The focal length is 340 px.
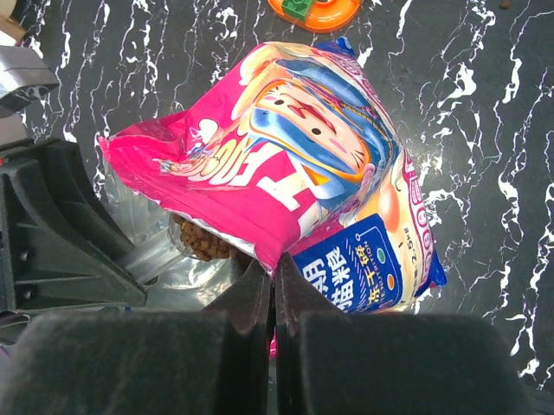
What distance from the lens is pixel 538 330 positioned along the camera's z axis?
0.415m

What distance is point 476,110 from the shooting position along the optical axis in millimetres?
409

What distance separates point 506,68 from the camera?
399 millimetres

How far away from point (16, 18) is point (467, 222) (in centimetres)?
70.6

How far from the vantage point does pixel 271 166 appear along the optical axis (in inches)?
5.45

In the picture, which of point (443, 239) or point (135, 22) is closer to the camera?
point (443, 239)

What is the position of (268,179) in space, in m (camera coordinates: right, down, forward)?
(-0.003, -0.013, 0.136)

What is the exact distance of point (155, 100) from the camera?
480mm

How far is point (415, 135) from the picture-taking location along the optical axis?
1.389 feet

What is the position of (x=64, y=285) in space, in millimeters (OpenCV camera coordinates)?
(-145, 51, 229)

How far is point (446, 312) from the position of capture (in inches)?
17.05

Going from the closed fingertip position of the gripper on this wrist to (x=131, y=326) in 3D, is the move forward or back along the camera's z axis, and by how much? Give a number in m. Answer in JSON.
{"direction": "back", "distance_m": 0.116}

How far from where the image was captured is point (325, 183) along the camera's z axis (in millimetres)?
141

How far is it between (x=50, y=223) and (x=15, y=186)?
0.029 m

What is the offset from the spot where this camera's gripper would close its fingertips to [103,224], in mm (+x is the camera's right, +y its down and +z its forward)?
(-127, -10, 100)

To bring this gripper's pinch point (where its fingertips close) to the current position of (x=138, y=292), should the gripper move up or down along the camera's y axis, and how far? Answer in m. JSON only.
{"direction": "down", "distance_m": 0.038}

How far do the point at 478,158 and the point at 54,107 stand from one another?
0.598 meters

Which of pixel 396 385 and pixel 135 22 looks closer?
pixel 396 385

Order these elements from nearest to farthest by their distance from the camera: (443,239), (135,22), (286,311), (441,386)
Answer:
1. (441,386)
2. (286,311)
3. (443,239)
4. (135,22)

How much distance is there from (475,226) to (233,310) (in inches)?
16.72

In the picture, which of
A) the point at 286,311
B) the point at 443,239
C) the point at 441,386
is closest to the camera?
the point at 441,386

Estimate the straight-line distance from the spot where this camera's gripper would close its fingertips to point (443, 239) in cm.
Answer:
34.9

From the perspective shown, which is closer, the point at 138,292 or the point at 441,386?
the point at 441,386

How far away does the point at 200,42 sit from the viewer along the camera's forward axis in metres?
0.462

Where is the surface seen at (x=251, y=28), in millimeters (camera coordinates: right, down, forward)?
(-35, -242, 448)

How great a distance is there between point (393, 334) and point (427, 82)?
0.454 meters

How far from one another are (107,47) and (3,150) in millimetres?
356
